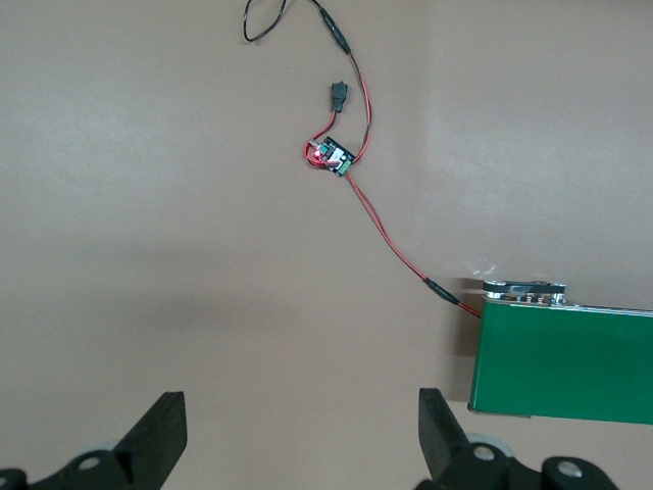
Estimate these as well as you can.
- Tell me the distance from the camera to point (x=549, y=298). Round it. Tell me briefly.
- 53 centimeters or so.
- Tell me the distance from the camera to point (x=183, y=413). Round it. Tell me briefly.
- 15 centimeters or so.
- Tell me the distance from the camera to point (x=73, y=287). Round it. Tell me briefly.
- 58 centimeters or so.
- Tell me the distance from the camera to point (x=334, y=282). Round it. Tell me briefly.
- 58 centimeters or so.
